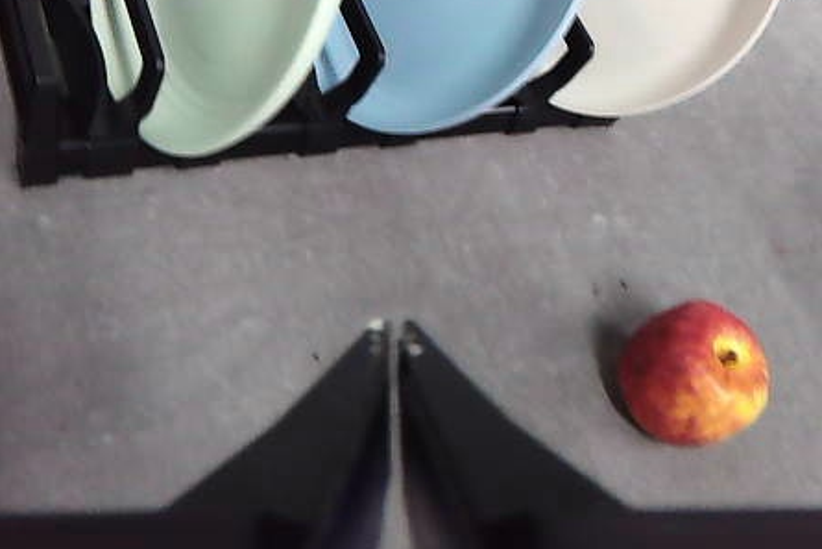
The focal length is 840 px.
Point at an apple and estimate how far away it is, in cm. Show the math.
Position in the image: (693, 374)
Edges: (621, 407), (760, 346)
Apparent span = √((760 − 621)² + (407 − 346)²) = 152 px
Real span ≈ 8.0 cm
Depth = focal length × real span ÷ apparent span = 840 × 8.0 ÷ 152 = 44.2 cm
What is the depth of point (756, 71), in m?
0.73
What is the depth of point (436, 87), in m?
0.46
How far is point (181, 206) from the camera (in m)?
0.43
